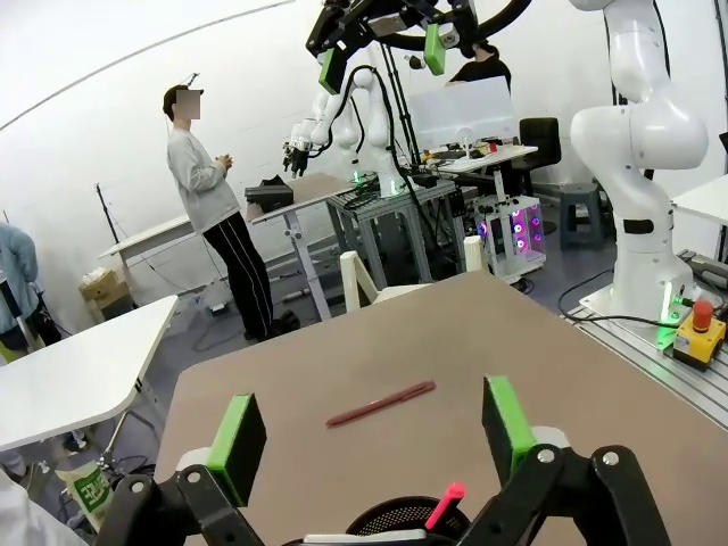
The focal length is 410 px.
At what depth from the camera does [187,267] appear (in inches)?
147.46

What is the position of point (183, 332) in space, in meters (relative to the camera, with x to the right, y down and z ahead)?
(-1.549, 0.430, 3.277)

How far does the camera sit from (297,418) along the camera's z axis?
50.6cm

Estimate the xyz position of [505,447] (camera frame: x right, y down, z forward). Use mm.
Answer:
(41, 48, 110)

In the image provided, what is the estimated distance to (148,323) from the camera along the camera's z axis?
38.41 inches

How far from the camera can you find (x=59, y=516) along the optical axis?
4.990 ft

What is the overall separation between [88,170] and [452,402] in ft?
13.228

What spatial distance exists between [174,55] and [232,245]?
220.5 cm

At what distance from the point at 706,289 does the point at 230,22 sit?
393.4 cm

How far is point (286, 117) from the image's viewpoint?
3.537 m

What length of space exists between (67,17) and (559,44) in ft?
14.912

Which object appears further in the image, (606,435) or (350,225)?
(350,225)

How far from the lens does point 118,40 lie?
9.410 feet

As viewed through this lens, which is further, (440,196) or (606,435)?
(440,196)

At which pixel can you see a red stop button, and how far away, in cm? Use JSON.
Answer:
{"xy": [700, 320], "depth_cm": 50.3}

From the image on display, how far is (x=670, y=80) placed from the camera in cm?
51.7

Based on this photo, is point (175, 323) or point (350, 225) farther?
point (175, 323)

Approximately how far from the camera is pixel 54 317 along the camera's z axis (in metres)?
3.533
